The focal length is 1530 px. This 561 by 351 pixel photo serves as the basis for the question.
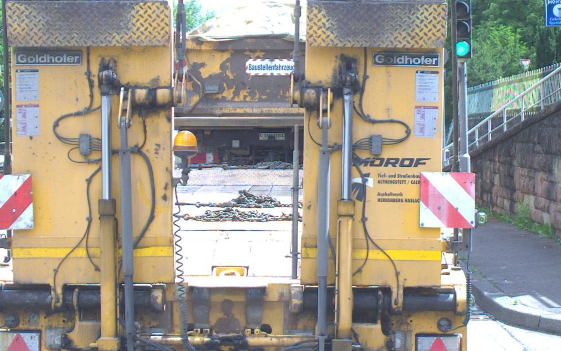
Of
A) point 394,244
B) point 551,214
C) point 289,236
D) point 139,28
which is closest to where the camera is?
point 139,28

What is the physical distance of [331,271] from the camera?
7.66 metres

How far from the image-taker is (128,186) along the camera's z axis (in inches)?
300

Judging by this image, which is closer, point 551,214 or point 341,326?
point 341,326

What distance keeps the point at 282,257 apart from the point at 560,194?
9.62 m

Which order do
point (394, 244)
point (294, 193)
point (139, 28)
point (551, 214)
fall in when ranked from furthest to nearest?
point (551, 214)
point (294, 193)
point (394, 244)
point (139, 28)

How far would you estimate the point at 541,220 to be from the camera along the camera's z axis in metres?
19.0

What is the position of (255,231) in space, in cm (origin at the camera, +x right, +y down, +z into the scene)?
(-15, 35, 973)

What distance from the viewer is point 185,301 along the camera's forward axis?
7.93m

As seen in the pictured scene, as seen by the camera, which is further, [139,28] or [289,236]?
[289,236]

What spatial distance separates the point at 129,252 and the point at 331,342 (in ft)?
3.64

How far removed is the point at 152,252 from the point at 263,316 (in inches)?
27.5

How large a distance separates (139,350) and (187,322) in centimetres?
35

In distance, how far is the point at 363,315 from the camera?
7.68 meters

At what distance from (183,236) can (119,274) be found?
5.13 feet

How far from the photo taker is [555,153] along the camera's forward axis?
18089 mm

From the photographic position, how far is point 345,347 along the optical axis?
764 cm

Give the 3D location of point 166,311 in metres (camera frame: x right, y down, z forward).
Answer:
(-0.58, 0.69, 7.80)

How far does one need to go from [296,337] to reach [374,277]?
546mm

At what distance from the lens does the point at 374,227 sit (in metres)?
7.72

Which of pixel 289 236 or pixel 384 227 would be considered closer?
pixel 384 227

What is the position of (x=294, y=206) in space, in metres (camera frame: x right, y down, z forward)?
(0.11, 0.24, 12.10)

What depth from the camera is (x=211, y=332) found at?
784 centimetres
